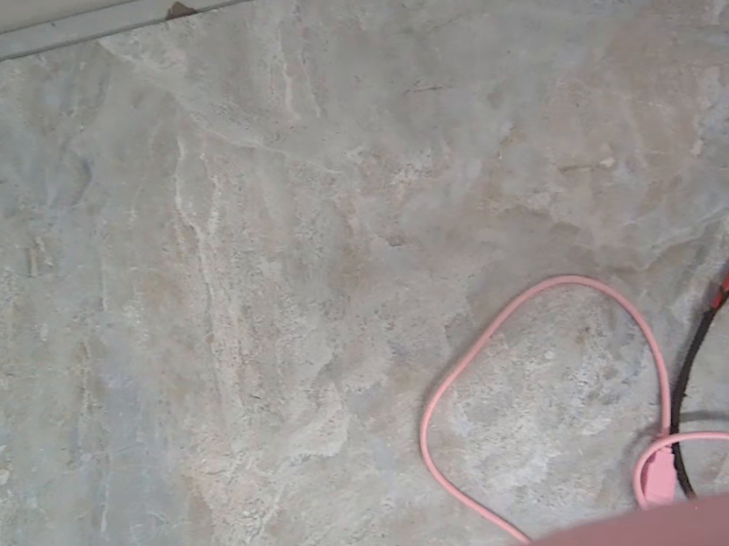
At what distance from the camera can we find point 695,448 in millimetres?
343

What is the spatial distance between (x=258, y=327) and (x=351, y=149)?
126 millimetres

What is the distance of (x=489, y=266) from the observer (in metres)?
0.371

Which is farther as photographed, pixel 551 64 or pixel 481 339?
pixel 551 64

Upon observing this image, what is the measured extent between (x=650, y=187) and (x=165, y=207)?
30.9 centimetres

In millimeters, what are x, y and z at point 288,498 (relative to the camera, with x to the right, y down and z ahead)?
(-46, 124, 336)

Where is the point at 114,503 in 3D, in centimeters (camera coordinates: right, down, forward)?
(-15.1, 12.9, 33.4)

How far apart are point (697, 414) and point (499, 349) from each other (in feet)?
0.370

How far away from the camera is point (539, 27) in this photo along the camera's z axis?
41.4cm

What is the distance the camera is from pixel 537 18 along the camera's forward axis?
416 mm

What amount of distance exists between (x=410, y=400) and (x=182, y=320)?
5.88 inches

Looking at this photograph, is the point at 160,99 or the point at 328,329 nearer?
the point at 328,329

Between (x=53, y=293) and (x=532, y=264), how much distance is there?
1.003 ft

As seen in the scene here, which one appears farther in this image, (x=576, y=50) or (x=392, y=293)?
(x=576, y=50)

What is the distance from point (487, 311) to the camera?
1.193ft

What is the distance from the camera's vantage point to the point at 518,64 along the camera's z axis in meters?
0.407

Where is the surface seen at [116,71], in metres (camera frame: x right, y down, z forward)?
(-0.179, -0.134, 0.410)

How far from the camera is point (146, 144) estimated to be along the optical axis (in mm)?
395

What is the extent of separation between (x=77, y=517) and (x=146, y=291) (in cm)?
13.3

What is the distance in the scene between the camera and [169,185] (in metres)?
0.387

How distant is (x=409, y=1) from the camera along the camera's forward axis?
421mm
